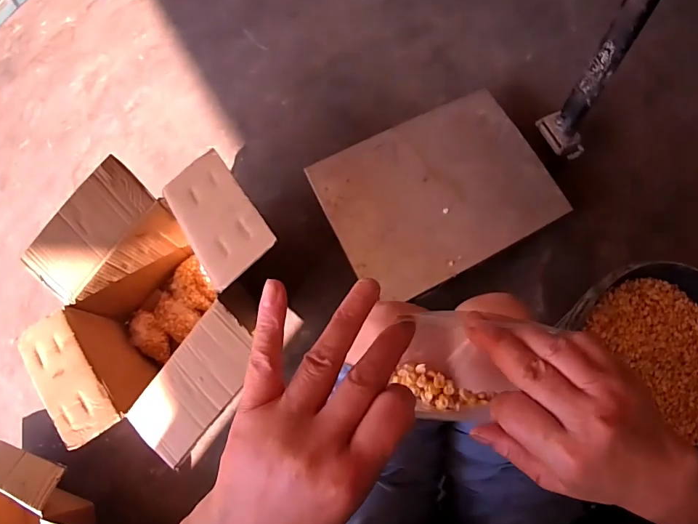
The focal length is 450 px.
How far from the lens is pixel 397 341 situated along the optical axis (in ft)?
0.775

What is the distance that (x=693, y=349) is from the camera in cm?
52.6

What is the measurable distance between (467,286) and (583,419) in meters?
0.661

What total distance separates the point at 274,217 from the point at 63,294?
460 millimetres

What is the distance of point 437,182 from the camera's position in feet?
2.698

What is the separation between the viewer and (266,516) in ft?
0.629

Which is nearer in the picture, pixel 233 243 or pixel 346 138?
pixel 233 243

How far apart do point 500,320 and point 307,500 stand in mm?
151

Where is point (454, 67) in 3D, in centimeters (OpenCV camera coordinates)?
(24.9, -46.5, 98.2)

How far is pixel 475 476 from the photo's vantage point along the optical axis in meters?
0.385

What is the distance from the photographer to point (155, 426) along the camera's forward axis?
621 millimetres

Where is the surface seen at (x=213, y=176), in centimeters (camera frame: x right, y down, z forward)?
(-22.8, -13.7, 71.6)

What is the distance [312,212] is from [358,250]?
0.161m

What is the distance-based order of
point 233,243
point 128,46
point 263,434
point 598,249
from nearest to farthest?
1. point 263,434
2. point 233,243
3. point 598,249
4. point 128,46

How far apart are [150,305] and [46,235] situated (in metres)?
0.311

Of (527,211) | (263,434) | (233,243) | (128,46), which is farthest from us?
(128,46)

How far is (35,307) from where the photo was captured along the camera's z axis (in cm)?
98.6

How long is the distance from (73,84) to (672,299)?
1598 millimetres

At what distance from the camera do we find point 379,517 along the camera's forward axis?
37.3 centimetres

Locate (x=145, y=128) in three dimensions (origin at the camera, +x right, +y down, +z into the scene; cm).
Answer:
(-54.3, -33.3, 105.5)

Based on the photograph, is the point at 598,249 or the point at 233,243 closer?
the point at 233,243

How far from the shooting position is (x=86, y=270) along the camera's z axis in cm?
69.3
